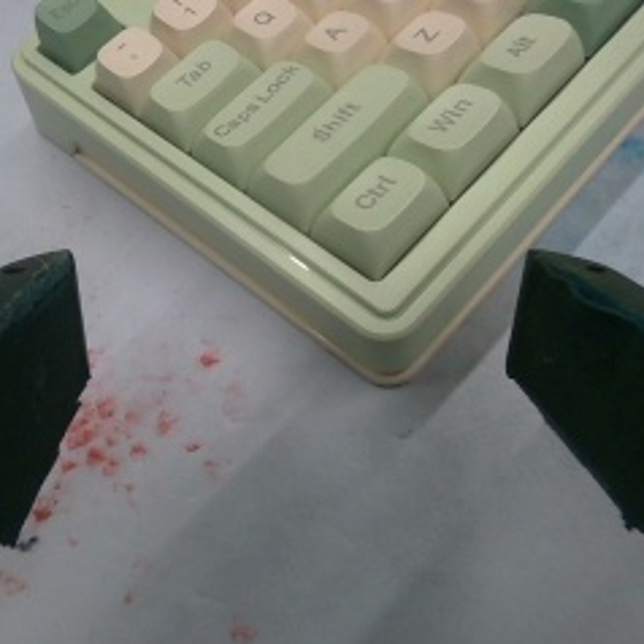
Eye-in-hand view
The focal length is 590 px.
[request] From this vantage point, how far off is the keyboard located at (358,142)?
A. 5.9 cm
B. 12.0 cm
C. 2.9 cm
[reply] B. 12.0 cm
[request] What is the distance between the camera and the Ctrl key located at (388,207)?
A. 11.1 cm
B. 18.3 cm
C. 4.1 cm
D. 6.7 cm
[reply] A. 11.1 cm
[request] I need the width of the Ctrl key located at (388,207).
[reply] 2.2 cm
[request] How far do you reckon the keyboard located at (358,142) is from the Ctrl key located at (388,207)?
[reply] 1.8 cm
